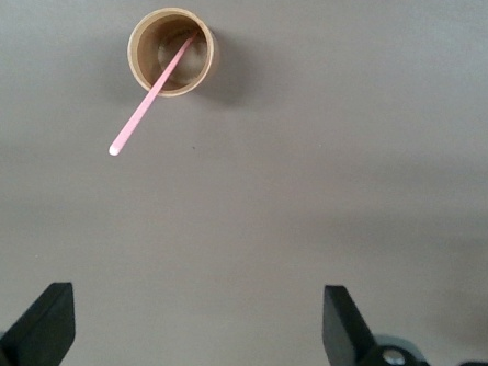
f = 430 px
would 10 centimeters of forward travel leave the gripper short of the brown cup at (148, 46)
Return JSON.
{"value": true}

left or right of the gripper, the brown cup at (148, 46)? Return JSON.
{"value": "left"}

